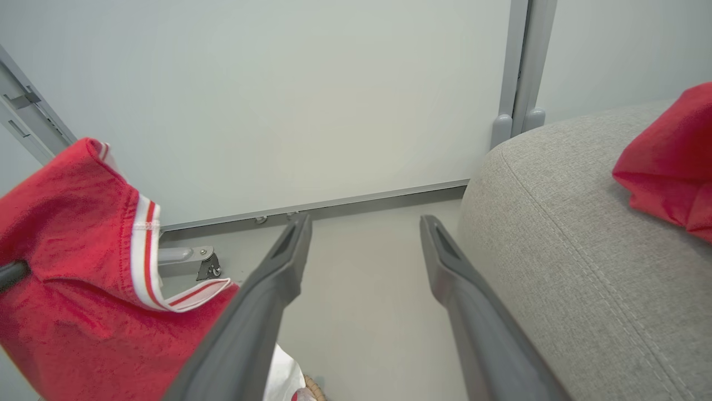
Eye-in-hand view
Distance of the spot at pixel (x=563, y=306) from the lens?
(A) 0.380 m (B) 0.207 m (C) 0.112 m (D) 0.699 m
B
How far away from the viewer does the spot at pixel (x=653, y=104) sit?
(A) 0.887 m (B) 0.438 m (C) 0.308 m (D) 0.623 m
C
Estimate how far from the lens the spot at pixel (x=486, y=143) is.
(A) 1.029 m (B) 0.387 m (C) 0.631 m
C
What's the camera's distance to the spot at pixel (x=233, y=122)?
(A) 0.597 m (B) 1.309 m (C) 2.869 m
A
